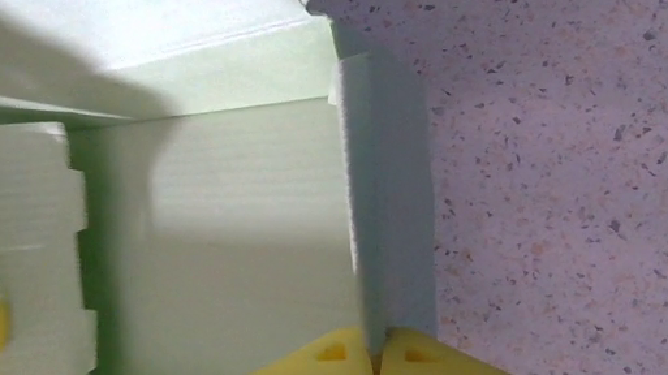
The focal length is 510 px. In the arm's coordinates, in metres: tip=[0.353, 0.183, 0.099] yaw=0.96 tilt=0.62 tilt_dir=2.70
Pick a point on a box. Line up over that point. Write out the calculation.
Box: at (249, 142)
Spot straight below the gripper: (408, 302)
Offset right in the picture ≈ -0.043 m
Offset up in the picture ≈ 0.049 m
Picture right, in the arm's axes = (cos(yaw), sin(yaw)) = (cos(0.96), sin(0.96)) = (0.574, 0.819)
Picture up, in the arm's axes = (-sin(yaw), cos(yaw)) = (-0.819, 0.574)
Move = offset right × picture right + offset up × picture up = -0.043 × (0.574, 0.819) + 0.049 × (-0.819, 0.574) = (-0.065, -0.007) m
Goal = tip + move = (0.353, 0.183) + (-0.065, -0.007) = (0.288, 0.176) m
Length of the move = √((-0.065)² + (-0.007)²) = 0.065 m
Lined up before the move (within 0.02 m)? 0.065 ≥ 0.02, so no
